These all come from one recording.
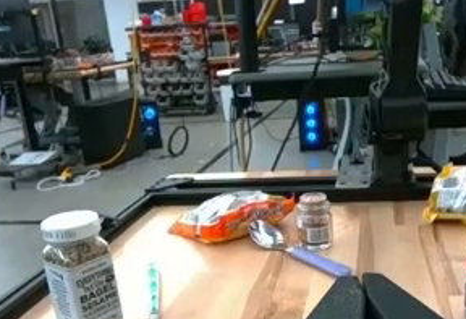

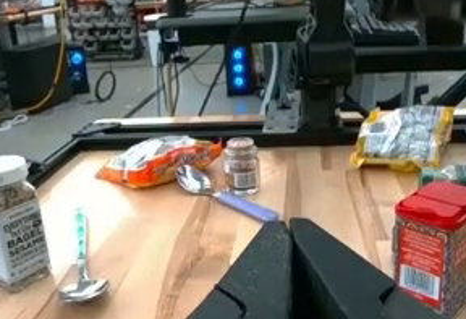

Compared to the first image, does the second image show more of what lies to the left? no
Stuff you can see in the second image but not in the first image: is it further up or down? down
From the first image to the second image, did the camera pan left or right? right
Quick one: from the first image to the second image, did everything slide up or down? up
